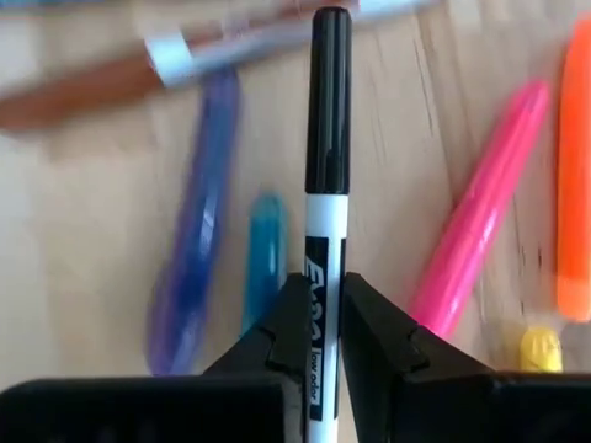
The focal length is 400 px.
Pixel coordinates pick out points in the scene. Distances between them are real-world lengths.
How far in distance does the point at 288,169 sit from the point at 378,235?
34mm

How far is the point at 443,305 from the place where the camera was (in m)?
0.113

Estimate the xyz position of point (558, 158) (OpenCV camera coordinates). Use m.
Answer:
(0.083, -0.020, 0.127)

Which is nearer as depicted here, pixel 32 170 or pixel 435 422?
pixel 435 422

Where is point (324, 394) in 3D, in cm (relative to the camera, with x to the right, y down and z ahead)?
(0.7, 4.4, 10.1)

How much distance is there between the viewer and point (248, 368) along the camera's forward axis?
0.060 metres

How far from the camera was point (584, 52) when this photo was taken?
0.119 meters

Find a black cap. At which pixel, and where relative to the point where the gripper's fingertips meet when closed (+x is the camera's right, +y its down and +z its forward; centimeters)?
[321, 185], offset (-0.2, -2.7, -1.0)

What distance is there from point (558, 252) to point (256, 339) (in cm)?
10.5

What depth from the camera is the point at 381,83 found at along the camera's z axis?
0.122 metres

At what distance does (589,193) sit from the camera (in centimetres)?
11.9

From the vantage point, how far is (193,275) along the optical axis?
109mm

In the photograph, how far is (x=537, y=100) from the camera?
121 mm

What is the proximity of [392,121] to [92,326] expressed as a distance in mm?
109

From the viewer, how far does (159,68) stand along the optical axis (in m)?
0.108

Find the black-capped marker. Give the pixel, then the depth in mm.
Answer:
(321,323), 100 mm

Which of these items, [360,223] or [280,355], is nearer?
[280,355]

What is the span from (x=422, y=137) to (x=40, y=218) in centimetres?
11.7

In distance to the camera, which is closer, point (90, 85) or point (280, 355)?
point (280, 355)
